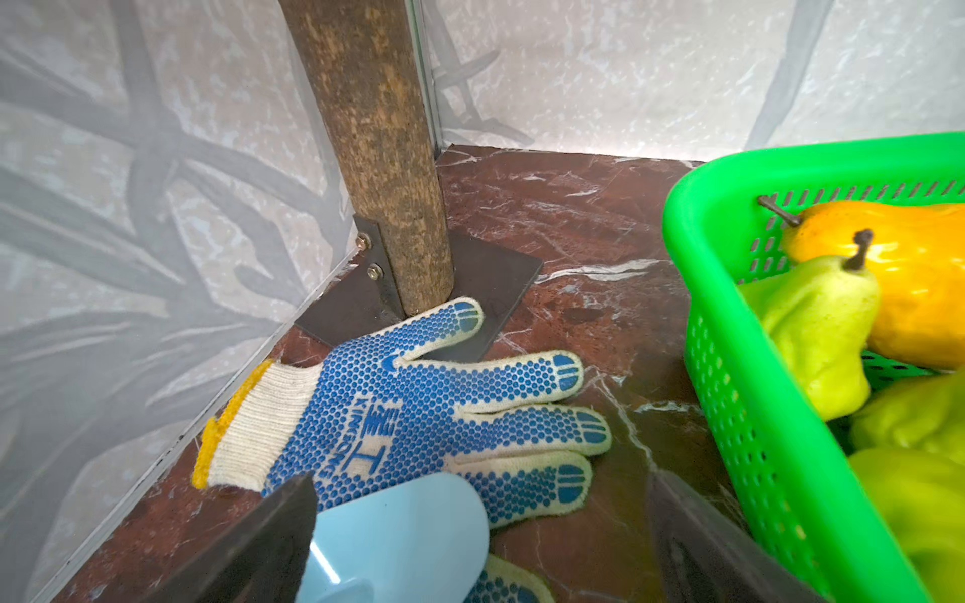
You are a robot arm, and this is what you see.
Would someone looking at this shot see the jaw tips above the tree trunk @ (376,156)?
no
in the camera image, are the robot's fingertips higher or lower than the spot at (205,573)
higher
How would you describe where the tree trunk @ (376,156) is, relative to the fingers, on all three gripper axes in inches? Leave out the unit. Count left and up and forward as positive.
2.0, 2.8, 4.6
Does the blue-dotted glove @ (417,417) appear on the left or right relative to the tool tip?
left
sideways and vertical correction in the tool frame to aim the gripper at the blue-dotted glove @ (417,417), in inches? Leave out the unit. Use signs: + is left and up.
1.4, -2.2
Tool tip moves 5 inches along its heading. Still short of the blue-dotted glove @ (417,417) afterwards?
no
